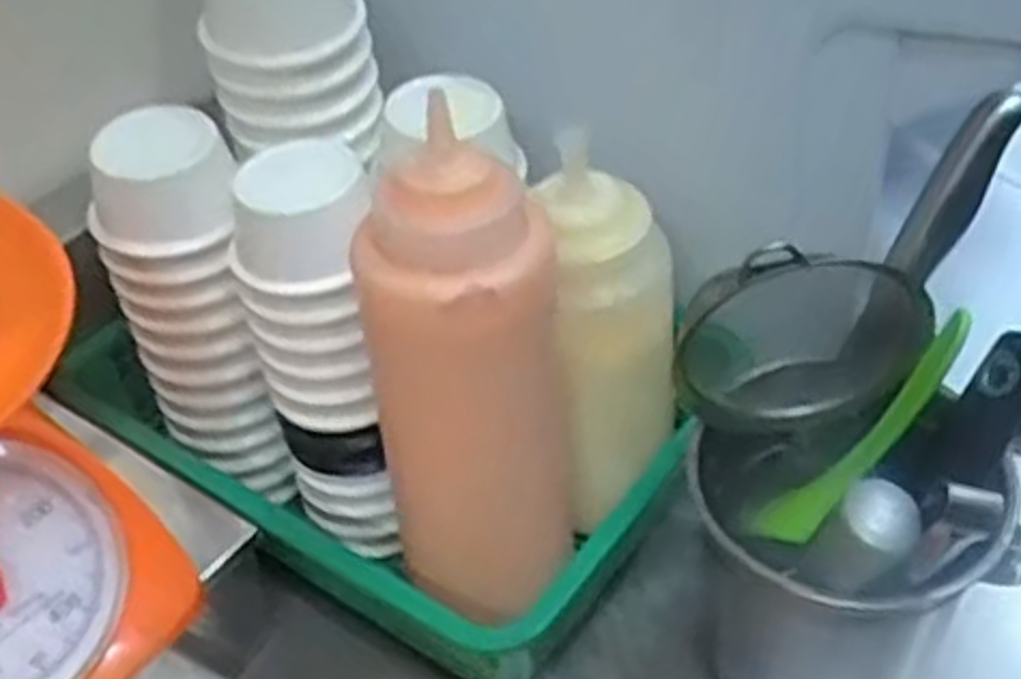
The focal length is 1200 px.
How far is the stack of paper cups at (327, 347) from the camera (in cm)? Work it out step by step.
Edges: (316, 137), (351, 552)
Physical span ~ 19.6 cm
Span in pixels = sqrt((351 - 316)**2 + (552 - 137)**2) = 416 px
Depth = focal length * physical span / span in pixels = 1200 * 19.6 / 416 = 56.5 cm
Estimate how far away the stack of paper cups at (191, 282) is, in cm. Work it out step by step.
Edges: (178, 105), (249, 489)
Physical span ~ 18.4 cm
Span in pixels = sqrt((249 - 178)**2 + (489 - 105)**2) = 391 px
Depth = focal length * physical span / span in pixels = 1200 * 18.4 / 391 = 56.5 cm
